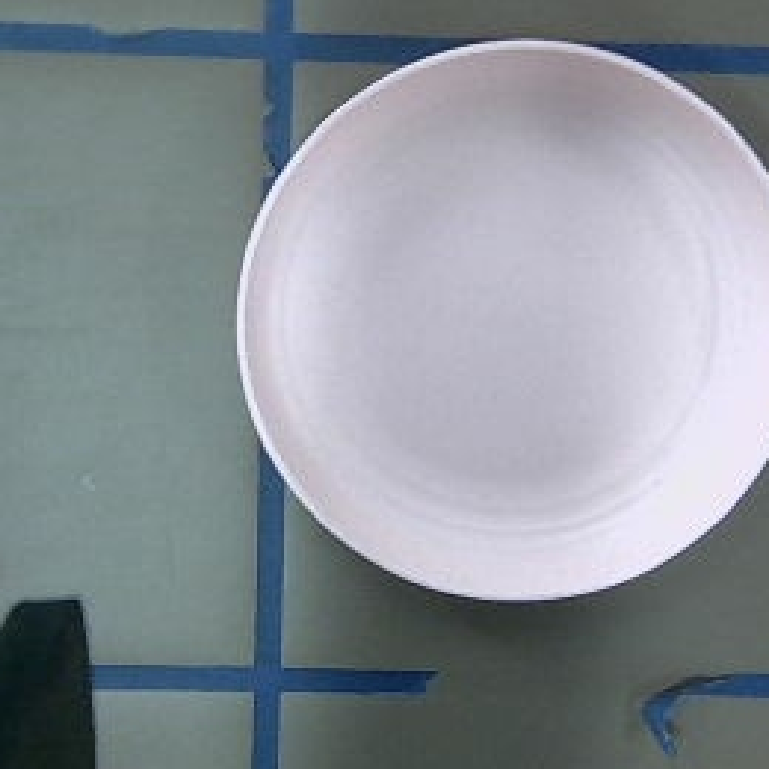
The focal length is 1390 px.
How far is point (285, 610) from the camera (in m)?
0.520
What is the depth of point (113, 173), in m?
0.487
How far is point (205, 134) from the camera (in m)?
0.486
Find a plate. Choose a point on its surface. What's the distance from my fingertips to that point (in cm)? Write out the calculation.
Where the fingertips would meet: pixel (502, 635), depth ~ 15.9 cm
Plate: pixel (519, 312), depth ~ 49.8 cm
Ahead = object depth - fingertip depth = 49.8 - 15.9 = 33.9 cm
Right of the fingertips ~ 3.0 cm
Down from the fingertips ~ -3.4 cm
Distance = sqrt(ahead**2 + right**2 + down**2) = sqrt(33.9**2 + 3.0**2 + (-3.4)**2) = 34.2 cm
